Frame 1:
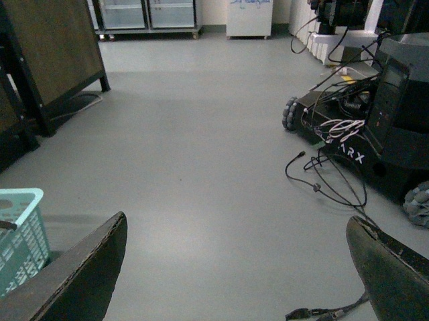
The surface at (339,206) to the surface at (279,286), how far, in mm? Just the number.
351

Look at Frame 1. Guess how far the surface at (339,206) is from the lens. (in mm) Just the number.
826

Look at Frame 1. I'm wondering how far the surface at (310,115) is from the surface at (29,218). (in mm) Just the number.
993

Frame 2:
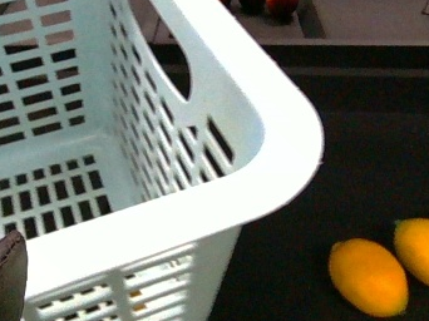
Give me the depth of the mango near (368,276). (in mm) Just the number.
481

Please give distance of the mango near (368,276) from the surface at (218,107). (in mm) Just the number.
333

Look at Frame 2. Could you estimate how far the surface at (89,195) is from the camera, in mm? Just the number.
397

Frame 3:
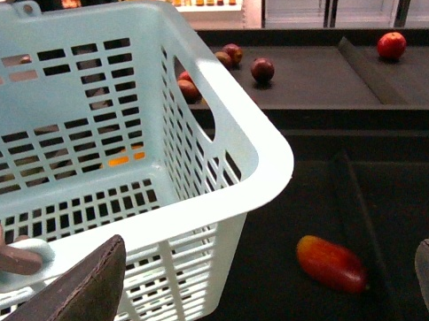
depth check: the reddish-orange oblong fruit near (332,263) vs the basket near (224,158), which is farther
reddish-orange oblong fruit

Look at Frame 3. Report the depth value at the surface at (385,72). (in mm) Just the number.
1094

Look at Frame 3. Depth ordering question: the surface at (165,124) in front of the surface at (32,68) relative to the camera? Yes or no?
no

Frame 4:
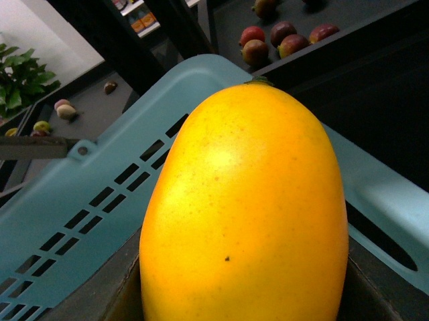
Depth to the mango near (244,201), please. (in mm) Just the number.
60

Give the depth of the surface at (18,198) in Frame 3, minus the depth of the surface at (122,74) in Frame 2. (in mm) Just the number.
54

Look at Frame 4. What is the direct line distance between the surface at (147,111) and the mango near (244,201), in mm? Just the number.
171

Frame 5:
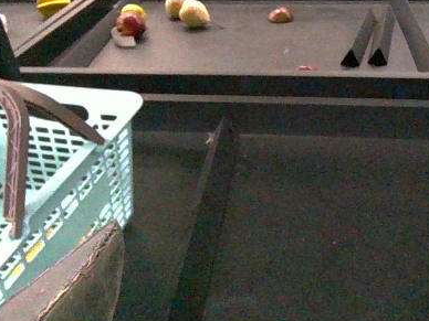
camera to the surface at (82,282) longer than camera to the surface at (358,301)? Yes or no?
no

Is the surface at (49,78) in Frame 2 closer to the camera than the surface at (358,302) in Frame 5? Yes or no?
yes

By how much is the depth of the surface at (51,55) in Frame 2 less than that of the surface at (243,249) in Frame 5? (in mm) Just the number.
244

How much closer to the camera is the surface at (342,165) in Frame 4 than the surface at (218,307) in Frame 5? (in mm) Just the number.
419

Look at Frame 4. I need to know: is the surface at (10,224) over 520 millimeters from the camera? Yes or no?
no

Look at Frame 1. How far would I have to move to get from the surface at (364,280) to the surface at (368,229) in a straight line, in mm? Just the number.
18

